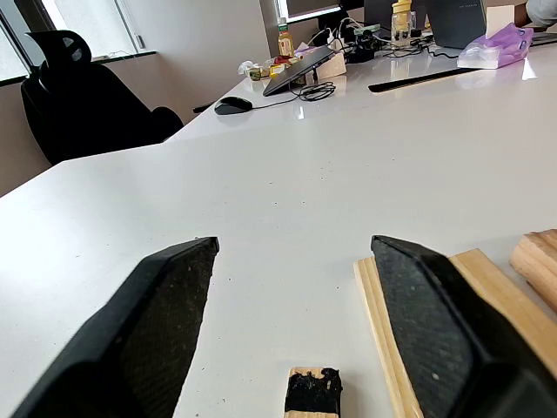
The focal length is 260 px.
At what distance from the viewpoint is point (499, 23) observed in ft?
1.753

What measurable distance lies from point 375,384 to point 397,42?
1203 mm

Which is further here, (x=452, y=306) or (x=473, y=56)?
(x=473, y=56)

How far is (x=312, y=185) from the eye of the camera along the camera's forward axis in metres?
0.321

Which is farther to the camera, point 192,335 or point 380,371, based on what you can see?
point 380,371

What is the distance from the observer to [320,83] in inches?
32.28

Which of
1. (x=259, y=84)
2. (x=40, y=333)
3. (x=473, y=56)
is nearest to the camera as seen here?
(x=40, y=333)

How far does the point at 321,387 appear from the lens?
12.0 centimetres

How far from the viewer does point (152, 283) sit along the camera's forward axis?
63 mm

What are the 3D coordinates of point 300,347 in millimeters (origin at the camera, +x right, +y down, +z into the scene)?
(9, 71, 156)

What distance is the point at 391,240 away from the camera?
0.288ft

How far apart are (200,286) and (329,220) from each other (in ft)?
0.606

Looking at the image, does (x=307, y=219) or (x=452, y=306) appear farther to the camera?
(x=307, y=219)

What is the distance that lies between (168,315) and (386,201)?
0.786 ft

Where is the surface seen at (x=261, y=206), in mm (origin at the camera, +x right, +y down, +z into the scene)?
(-28, -22, 300)

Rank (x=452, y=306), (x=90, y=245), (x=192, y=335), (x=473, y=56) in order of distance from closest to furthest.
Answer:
(x=452, y=306)
(x=192, y=335)
(x=90, y=245)
(x=473, y=56)

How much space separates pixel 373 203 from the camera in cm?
26.5

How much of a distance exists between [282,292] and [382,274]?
112mm

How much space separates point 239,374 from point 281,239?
4.82 inches

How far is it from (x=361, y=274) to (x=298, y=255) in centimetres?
7.1

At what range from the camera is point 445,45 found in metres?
0.792

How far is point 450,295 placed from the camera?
59 millimetres

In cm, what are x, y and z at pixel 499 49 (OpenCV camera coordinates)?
(44.3, -36.8, 54.1)
